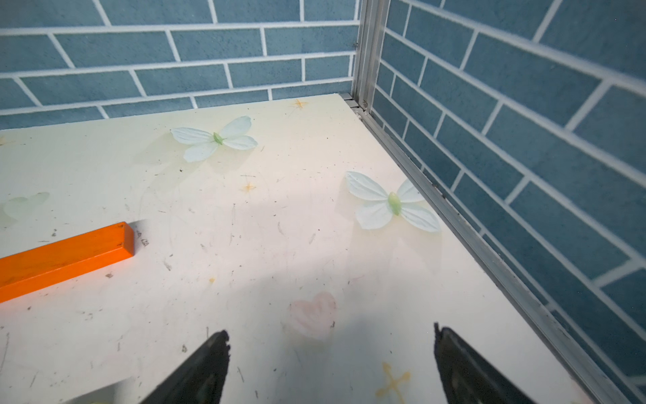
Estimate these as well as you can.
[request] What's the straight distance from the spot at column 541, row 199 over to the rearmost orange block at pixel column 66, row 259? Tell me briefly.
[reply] About 15.8 in.
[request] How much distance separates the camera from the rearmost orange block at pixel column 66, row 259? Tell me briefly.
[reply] Roughly 6.8 in.
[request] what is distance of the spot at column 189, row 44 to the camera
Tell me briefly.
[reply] Depth: 12.6 in.
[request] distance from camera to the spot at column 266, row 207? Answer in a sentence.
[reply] It's 9.2 in away.
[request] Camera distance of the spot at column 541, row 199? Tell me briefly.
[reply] Roughly 8.3 in from the viewpoint.
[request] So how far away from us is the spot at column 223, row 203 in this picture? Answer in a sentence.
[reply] The camera is 9.2 in from the spot at column 223, row 203.
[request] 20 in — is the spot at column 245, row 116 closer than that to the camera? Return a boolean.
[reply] true
